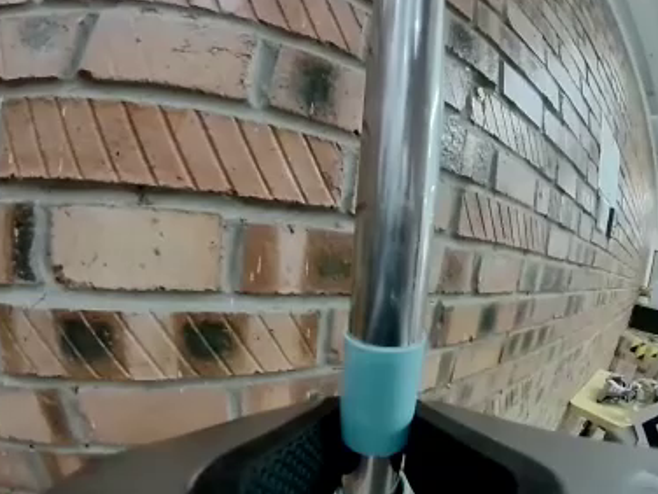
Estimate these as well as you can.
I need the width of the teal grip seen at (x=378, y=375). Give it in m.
0.023 meters.
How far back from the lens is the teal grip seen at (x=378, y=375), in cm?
7.3 centimeters.
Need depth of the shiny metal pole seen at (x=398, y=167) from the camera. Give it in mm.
64 millimeters.
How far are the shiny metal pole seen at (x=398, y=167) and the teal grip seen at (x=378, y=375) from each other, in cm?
5.8 centimeters.
